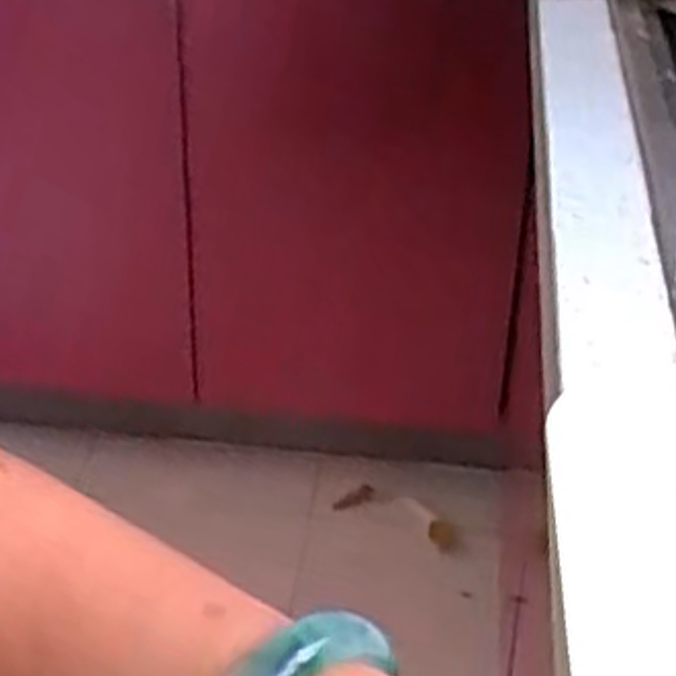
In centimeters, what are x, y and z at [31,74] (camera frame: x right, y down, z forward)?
(-33.8, -29.1, 133.2)

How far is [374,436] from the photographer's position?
1.56 metres

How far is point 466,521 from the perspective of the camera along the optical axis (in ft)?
5.20

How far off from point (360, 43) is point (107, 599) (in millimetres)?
1020

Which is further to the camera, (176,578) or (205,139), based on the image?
(205,139)

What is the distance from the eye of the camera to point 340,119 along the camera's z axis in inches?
51.58

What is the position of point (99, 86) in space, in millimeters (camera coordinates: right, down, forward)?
(-259, -271, 1305)

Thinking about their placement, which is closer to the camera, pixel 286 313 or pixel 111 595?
pixel 111 595

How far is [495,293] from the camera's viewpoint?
1.45 meters

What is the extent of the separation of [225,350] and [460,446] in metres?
0.35

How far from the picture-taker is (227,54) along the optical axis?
1214 mm

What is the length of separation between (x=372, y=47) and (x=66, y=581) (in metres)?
1.02

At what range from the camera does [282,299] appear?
4.703ft

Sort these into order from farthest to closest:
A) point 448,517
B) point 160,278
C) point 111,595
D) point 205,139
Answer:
point 448,517
point 160,278
point 205,139
point 111,595

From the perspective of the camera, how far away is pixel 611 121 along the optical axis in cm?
68.1

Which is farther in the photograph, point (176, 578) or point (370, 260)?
point (370, 260)

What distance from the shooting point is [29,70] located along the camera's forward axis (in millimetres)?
1331

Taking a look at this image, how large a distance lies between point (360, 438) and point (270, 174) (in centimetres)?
39.8

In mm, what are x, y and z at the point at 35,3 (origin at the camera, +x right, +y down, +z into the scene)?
(-324, -358, 1285)

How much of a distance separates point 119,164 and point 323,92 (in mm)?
247

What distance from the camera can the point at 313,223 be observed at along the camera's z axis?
1358mm

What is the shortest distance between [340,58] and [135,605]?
101.3cm

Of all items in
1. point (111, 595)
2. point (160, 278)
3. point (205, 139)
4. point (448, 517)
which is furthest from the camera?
point (448, 517)
